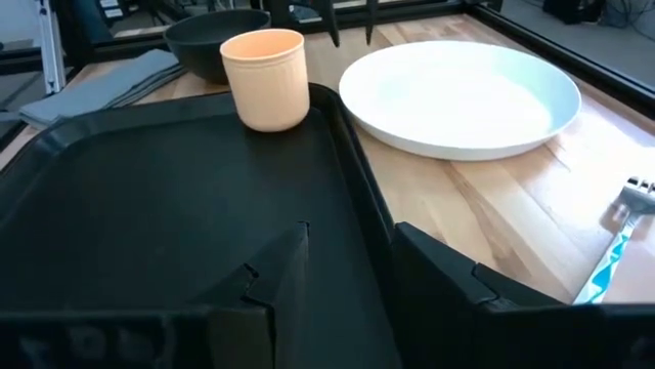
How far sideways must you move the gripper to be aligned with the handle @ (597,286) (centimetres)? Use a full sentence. The sideways correction needed to align the end effector with the handle @ (597,286) is 15.8 cm right.
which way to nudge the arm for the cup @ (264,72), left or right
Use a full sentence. In this image, the cup @ (264,72) sits on the gripper's left.
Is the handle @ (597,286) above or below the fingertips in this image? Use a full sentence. In the image, the handle @ (597,286) is below the fingertips.
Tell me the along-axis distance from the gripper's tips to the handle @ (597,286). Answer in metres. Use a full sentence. Along the gripper's pointing direction, the handle @ (597,286) lies ahead of the fingertips by 0.074 m.
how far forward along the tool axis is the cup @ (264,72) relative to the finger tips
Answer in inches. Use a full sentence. Looking down the gripper's axis, the fingertips are behind the cup @ (264,72) by 9.5 in.
